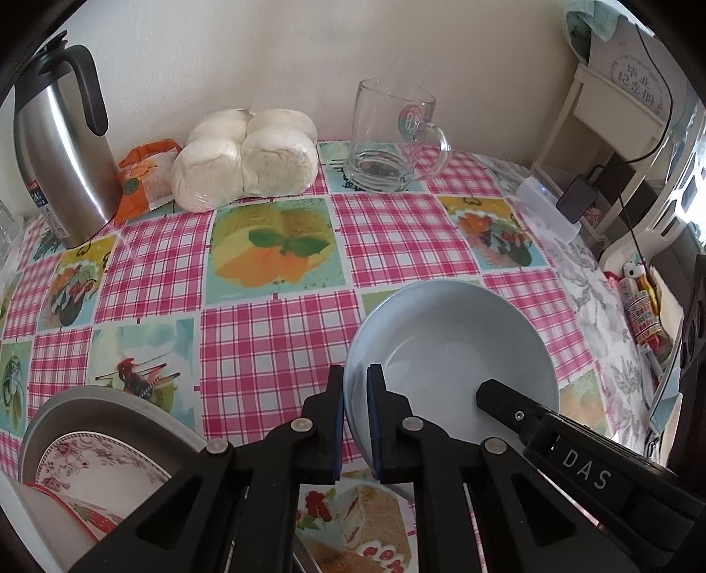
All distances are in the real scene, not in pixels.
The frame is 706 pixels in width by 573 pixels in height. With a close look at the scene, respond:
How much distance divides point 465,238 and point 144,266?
322 millimetres

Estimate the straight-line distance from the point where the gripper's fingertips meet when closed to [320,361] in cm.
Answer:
5.7

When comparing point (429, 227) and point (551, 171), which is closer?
point (429, 227)

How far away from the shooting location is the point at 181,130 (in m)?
0.285

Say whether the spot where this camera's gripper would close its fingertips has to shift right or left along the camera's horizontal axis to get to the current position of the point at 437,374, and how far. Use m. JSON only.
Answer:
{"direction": "right", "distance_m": 0.051}

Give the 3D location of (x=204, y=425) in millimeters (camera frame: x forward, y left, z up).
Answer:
(150, 100, -82)

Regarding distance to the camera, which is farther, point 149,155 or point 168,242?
point 149,155

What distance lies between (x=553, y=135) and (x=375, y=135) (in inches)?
17.35

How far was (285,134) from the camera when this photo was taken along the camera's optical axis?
0.209 m

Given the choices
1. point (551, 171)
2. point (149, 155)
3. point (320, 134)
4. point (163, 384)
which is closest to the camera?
point (163, 384)

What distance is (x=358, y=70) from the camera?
280 mm

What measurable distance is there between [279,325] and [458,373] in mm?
127

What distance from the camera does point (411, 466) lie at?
6.5 cm

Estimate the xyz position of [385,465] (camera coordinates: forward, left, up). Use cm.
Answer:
(6.6, -0.9, -4.6)

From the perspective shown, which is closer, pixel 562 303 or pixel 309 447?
pixel 309 447

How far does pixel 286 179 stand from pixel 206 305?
14.0 cm

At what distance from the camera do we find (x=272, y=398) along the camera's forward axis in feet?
0.545

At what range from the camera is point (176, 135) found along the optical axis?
28.9 centimetres

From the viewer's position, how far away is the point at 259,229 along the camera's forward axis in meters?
0.233

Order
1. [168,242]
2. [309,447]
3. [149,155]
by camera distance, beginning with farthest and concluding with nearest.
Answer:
[149,155]
[168,242]
[309,447]

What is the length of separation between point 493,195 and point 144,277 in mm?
427

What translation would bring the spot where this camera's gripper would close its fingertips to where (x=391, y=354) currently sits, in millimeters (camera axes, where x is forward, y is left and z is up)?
(19, -23, 6)

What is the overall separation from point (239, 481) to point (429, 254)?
0.755 ft

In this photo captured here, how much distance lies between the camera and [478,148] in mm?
421

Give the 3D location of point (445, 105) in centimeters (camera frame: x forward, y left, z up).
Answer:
(34.2, -15.6, 33.0)

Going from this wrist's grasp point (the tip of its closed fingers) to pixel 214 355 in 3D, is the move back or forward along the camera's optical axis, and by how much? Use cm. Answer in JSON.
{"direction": "forward", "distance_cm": 4.4}

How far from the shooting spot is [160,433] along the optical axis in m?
0.096
